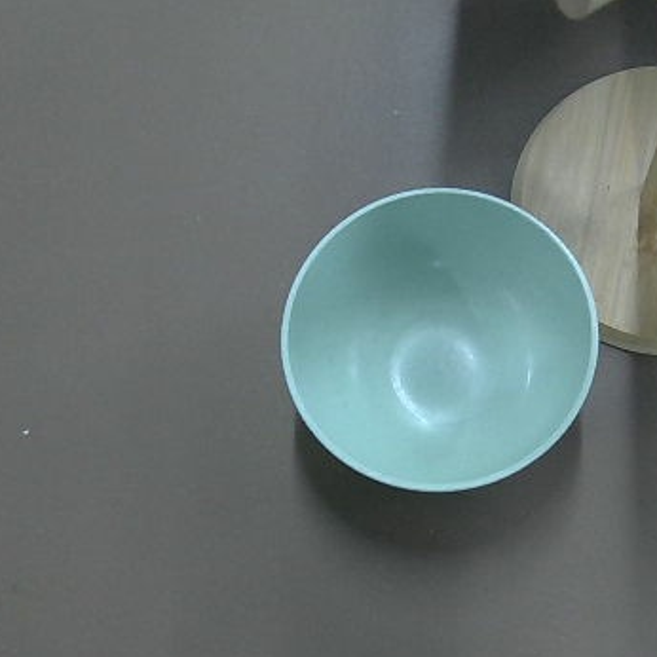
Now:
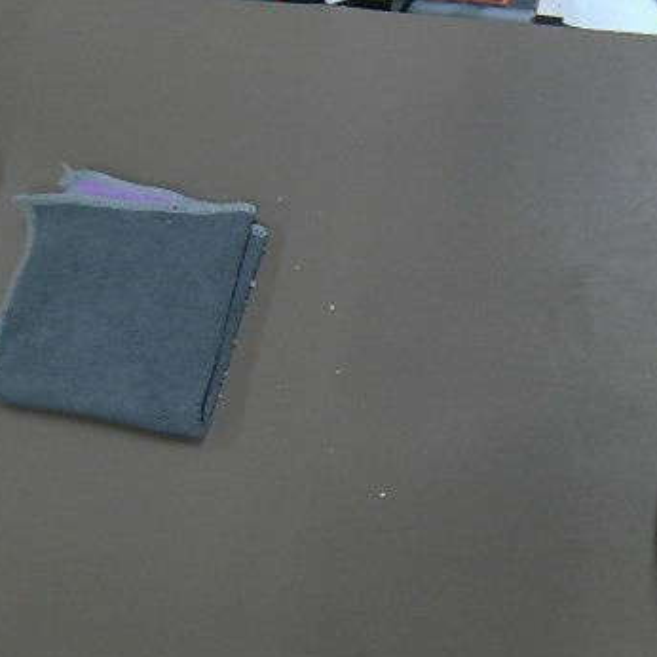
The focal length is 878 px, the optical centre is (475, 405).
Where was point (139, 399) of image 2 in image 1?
out of view
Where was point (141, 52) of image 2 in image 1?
out of view
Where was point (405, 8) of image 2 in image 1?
out of view
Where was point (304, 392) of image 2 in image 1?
out of view
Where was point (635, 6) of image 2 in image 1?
out of view
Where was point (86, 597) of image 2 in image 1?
out of view
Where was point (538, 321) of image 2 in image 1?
[172, 245]
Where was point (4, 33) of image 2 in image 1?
out of view
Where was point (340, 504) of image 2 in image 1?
out of view
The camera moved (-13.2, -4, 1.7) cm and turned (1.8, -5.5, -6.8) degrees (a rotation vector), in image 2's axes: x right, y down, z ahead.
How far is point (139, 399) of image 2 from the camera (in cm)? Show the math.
Same point in image 1: out of view, so can't triangulate
Estimated depth ≈ 44.0 cm
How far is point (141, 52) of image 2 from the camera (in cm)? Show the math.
Same point in image 1: out of view, so can't triangulate
Estimated depth ≈ 50.6 cm
